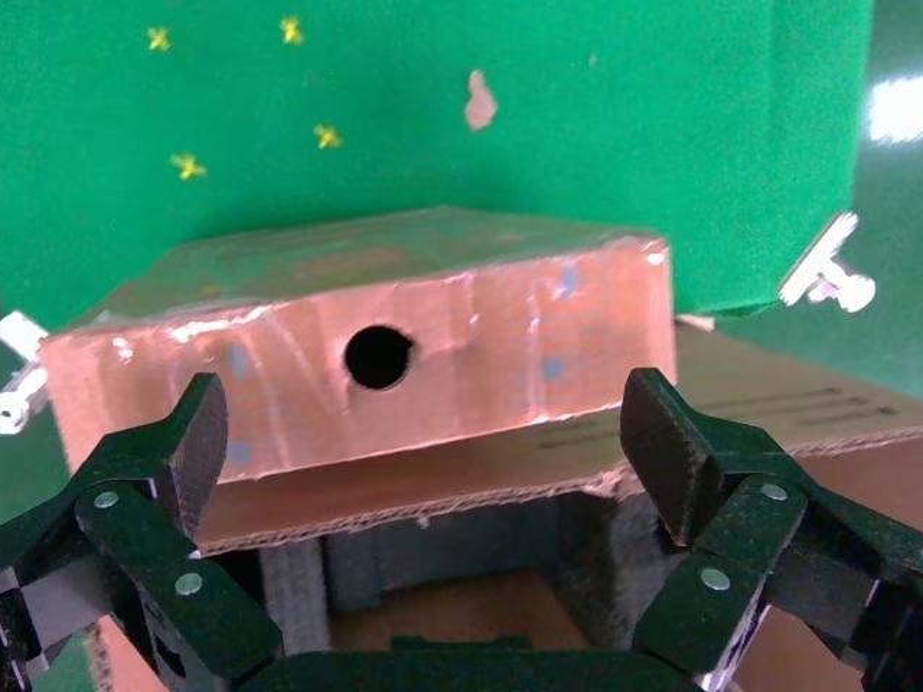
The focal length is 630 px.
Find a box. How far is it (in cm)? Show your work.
Pixel: (410, 330)
Endpoints: (49, 393), (670, 276)
Apparent size = sqrt((670 - 49)^2 + (393 - 276)^2) = 632 px
True size: about 17.6 cm
Depth = focal length * true size / apparent size = 630 * 17.6 / 632 = 17.5 cm
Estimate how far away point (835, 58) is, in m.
0.38
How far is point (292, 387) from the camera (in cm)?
17.2
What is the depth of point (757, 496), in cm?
9.8
